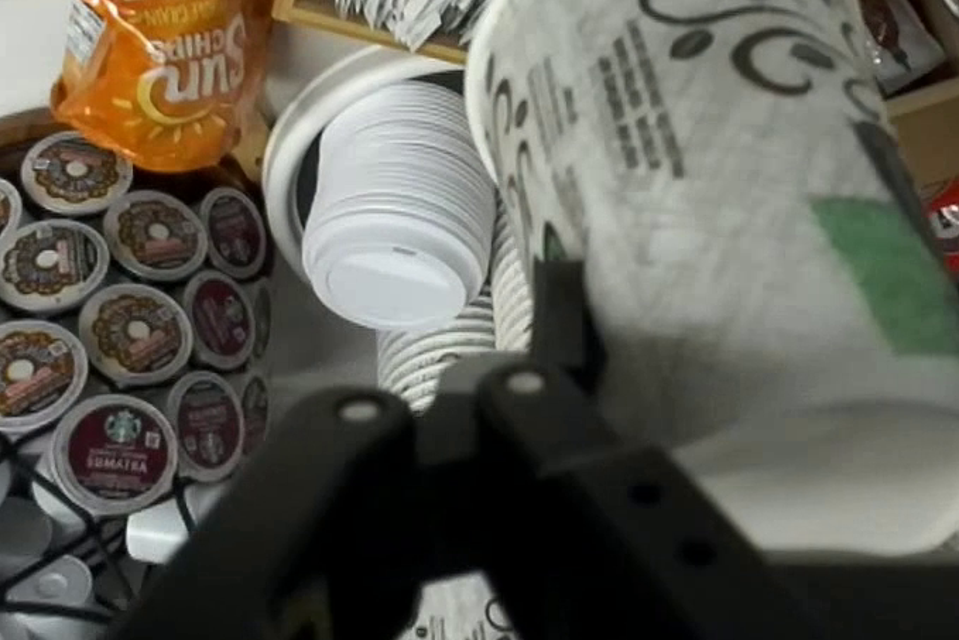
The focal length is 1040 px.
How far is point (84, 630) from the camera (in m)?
0.467
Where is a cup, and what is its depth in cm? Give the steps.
Position in the image: (681, 132)
Opposite edges: (587, 295), (910, 185)
Apparent size = √((910 − 587)² + (295 − 185)²) = 341 px
Physical size ≈ 5.3 cm
Distance from the camera = focal length × physical size / apparent size = 1040 × 5.3 / 341 = 16.2 cm
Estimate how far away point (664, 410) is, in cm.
13.8
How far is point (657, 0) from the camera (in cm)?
18.3
